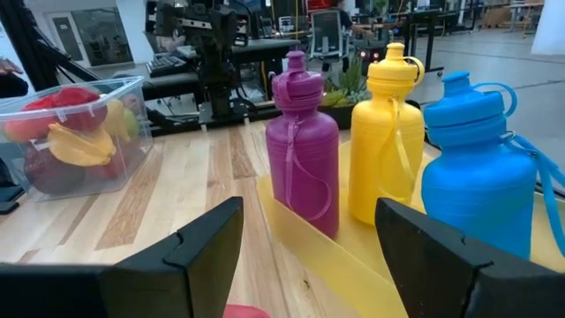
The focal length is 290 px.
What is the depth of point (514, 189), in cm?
18.2
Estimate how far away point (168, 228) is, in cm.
37.6
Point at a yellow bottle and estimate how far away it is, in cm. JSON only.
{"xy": [387, 120], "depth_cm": 28.0}
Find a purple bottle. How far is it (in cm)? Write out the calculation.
Location: (303, 132)
Opposite edges: (267, 144), (338, 144)
Apparent span = 338 - 267 = 71 px
Physical span ≈ 6.9 cm
Distance = focal length · physical span / apparent span = 290 · 6.9 / 71 = 28.2 cm
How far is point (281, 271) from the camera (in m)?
0.296
